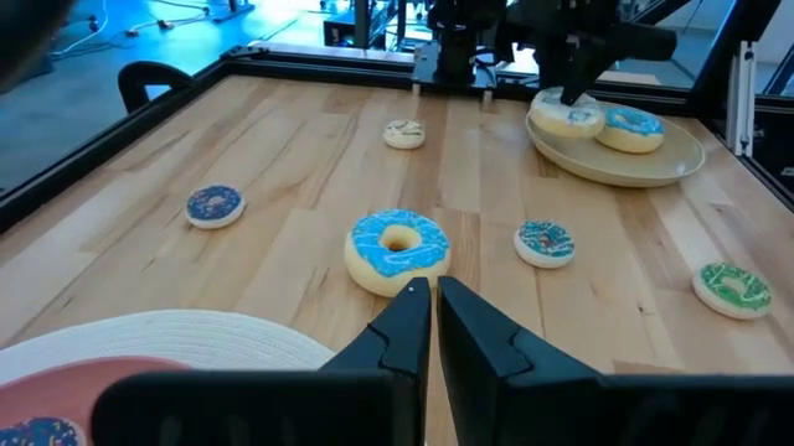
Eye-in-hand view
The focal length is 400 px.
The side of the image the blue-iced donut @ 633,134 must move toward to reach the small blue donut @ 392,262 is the left.
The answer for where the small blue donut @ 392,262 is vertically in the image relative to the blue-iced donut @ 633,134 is down.
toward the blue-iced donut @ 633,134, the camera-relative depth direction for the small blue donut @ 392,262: farther
